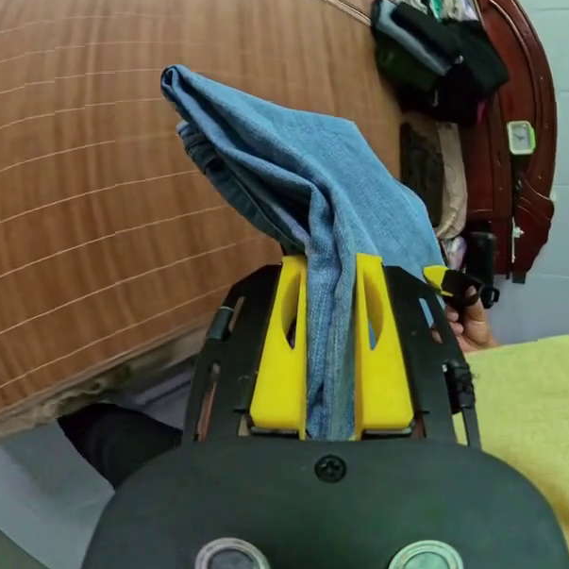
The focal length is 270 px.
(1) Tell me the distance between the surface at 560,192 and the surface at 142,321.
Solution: about 1607 mm
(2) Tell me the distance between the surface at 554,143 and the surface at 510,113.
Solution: about 273 mm
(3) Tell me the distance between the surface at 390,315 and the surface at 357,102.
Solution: about 667 mm
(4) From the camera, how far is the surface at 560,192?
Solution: about 757 mm
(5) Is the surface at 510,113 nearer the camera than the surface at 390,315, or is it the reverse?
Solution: the surface at 390,315
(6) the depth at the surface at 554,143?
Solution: about 701 mm
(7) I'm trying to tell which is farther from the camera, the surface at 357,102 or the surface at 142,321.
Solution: the surface at 357,102
